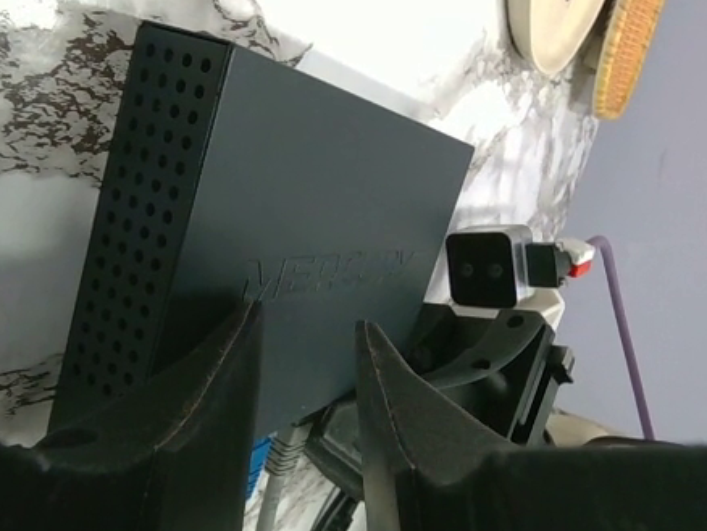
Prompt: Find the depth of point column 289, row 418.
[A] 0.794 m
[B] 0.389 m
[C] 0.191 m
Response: C

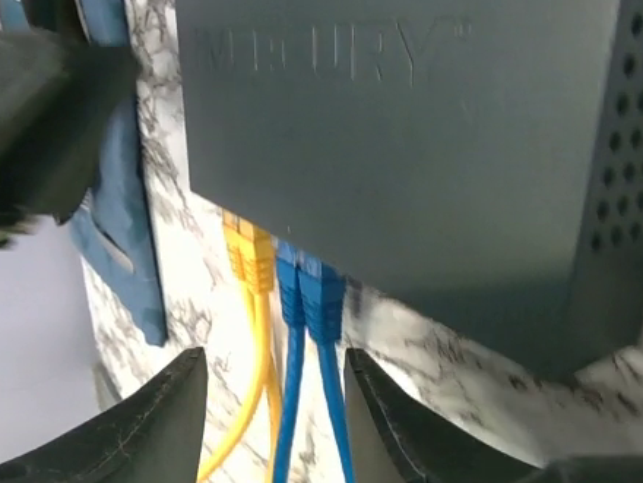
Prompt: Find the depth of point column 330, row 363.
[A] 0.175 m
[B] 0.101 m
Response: A

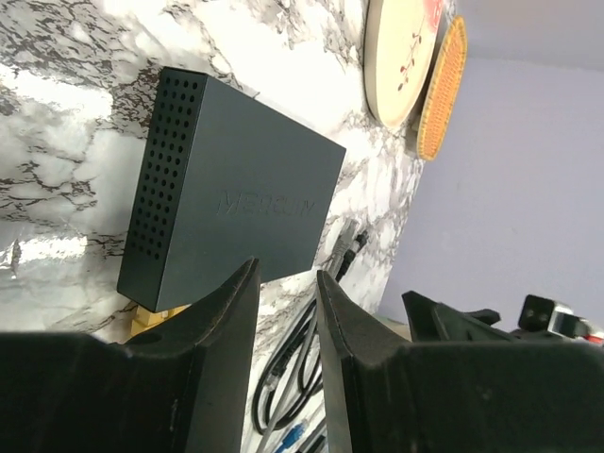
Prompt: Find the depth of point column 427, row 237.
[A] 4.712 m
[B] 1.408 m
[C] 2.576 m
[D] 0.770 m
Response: D

